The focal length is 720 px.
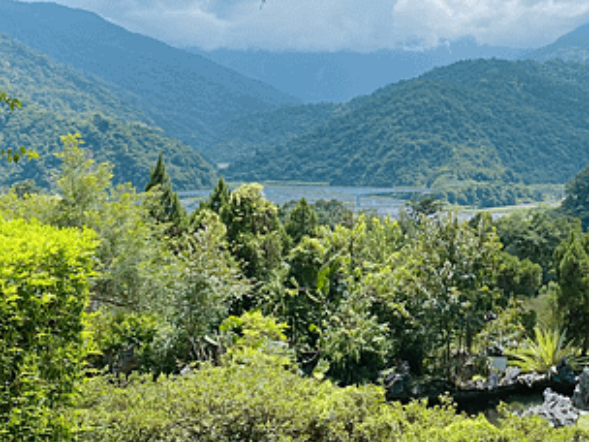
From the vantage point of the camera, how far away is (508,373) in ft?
38.3

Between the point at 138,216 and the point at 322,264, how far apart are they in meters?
3.47

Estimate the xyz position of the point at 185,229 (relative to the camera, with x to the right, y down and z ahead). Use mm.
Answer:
(-2309, 148, 16393)

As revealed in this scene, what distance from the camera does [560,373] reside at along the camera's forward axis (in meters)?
11.4

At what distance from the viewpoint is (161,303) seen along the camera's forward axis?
38.8 feet

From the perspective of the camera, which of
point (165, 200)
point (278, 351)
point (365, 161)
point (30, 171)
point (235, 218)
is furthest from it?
point (365, 161)

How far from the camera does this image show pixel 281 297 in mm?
12215

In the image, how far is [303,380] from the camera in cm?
538

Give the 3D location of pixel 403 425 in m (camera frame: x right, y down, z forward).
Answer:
(0.72, 1.31, 4.77)

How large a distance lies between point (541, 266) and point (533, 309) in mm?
5281

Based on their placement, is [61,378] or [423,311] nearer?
[61,378]

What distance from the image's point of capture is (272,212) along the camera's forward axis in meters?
15.7

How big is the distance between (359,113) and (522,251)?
58017 mm

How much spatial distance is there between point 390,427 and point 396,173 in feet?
208

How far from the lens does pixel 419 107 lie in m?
71.8

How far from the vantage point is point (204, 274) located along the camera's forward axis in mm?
10478

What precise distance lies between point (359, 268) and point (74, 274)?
8088 mm

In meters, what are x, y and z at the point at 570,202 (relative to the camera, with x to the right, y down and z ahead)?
(14.11, -0.88, 35.52)

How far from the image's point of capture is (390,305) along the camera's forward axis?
10.8m

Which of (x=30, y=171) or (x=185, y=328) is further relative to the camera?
(x=30, y=171)

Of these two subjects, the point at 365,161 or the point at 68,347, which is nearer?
the point at 68,347

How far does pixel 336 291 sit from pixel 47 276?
9.19 meters

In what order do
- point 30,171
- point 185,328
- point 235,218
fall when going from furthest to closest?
point 30,171 > point 235,218 > point 185,328
